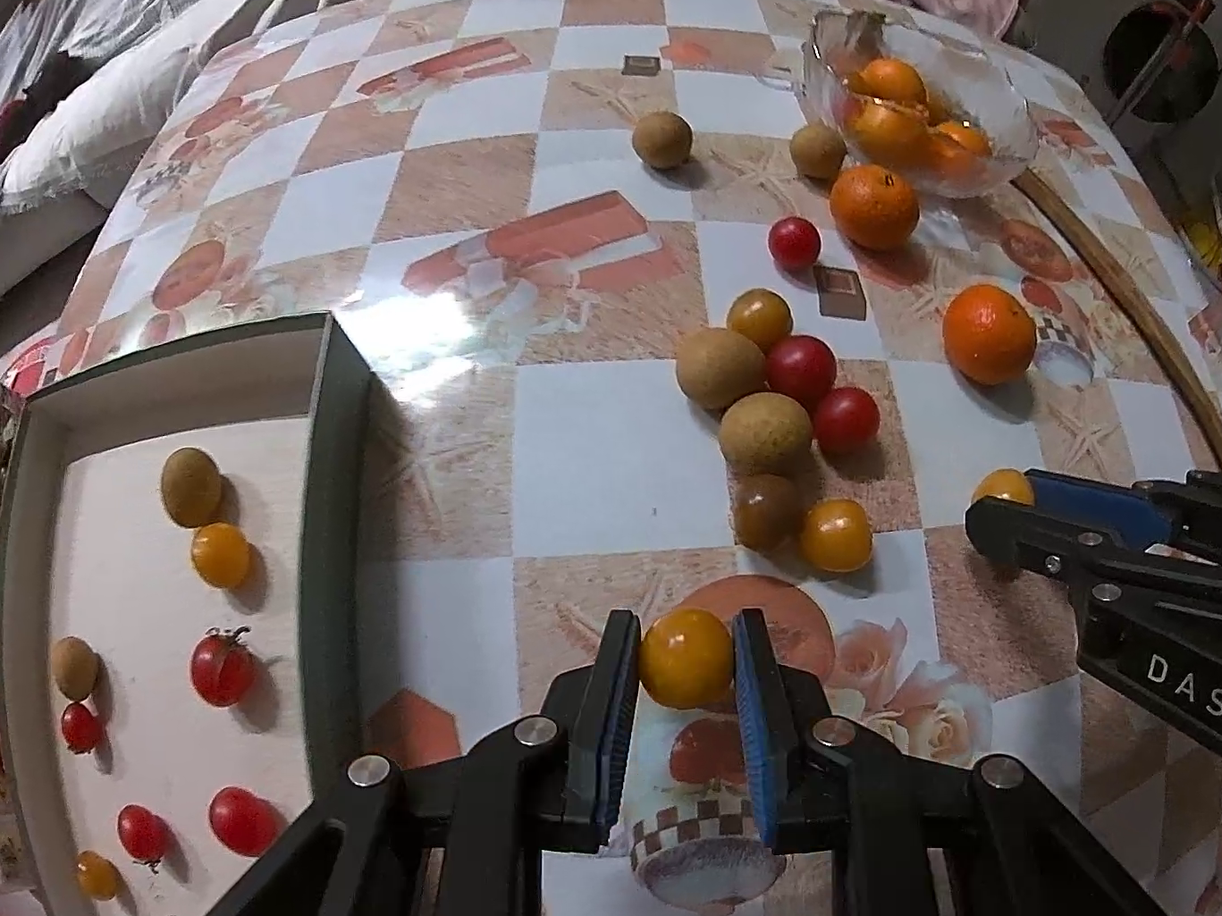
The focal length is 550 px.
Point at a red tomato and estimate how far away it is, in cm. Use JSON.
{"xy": [847, 416], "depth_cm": 16.0}
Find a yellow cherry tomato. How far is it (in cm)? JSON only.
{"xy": [688, 658], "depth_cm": 10.9}
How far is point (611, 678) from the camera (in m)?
0.089
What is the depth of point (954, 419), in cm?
18.6
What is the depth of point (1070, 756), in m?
0.152
